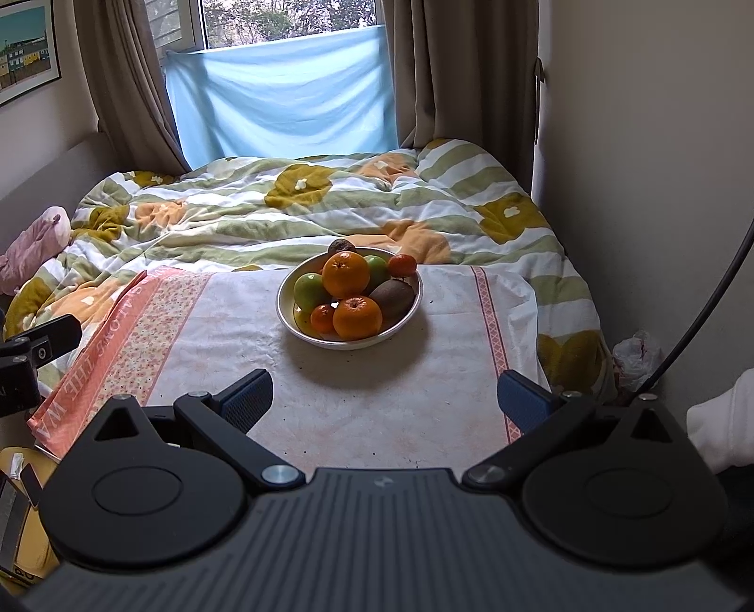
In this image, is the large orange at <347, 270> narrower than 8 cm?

Yes.

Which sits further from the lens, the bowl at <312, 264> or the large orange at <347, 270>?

The bowl.

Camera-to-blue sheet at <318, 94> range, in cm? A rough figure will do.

144 cm.

